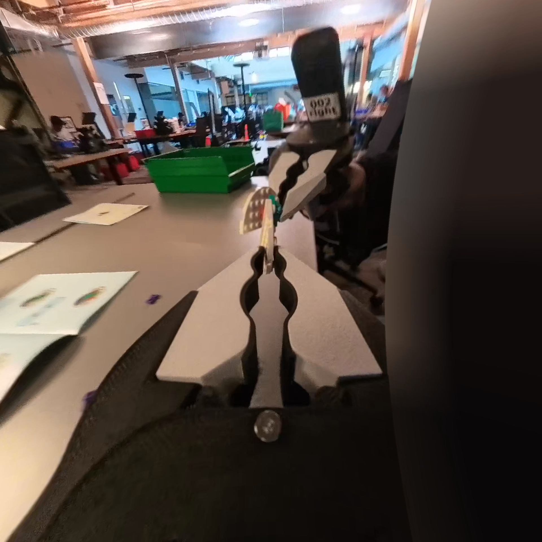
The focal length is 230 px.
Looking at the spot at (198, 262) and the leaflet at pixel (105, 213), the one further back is the leaflet at pixel (105, 213).
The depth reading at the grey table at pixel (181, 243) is 433 millimeters.
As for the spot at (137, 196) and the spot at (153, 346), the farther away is the spot at (137, 196).
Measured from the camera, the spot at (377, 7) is 4460 millimeters away.
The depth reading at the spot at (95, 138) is 2912 millimeters.
